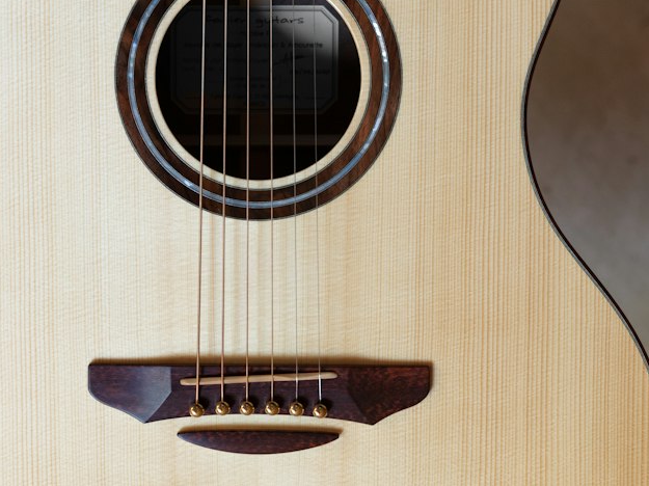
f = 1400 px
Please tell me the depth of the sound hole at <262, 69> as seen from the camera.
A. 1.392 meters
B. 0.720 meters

B. 0.720 meters

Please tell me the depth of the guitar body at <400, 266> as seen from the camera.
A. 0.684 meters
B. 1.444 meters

A. 0.684 meters

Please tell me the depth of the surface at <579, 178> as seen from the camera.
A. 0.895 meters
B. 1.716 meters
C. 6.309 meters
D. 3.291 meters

A. 0.895 meters

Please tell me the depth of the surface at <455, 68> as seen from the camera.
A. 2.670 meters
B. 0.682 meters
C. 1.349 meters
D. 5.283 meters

B. 0.682 meters

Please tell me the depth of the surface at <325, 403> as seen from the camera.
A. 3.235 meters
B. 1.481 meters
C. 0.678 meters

C. 0.678 meters

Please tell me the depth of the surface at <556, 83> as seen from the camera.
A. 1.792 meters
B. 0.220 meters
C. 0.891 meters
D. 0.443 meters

C. 0.891 meters

